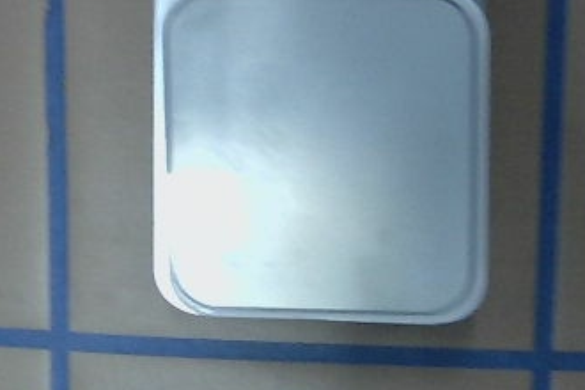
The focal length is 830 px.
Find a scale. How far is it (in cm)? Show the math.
Position in the image: (321, 32)
Edge pixels: (155, 93), (488, 93)
Size in pixels = 488 - 155 = 333 px
True size ~ 14.8 cm
Depth = focal length * true size / size in pixels = 830 * 14.8 / 333 = 36.9 cm
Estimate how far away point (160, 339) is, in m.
0.420
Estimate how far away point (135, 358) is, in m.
0.422
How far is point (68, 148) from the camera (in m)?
0.407
